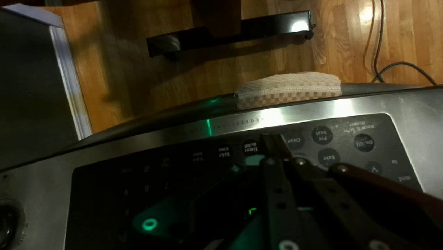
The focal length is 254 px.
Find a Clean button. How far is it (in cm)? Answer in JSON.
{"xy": [294, 141], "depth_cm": 23.6}
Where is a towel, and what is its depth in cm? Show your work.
Position in the image: (290, 89)
Edge pixels: (235, 95), (340, 80)
Span in pixels = √((340 − 235)² + (95 − 80)²) = 106 px
Actual span ≈ 15.8 cm
Depth = focal length × actual span / span in pixels = 254 × 15.8 / 106 = 37.9 cm
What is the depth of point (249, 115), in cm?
25.3
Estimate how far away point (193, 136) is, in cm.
25.3
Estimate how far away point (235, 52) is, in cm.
108.6
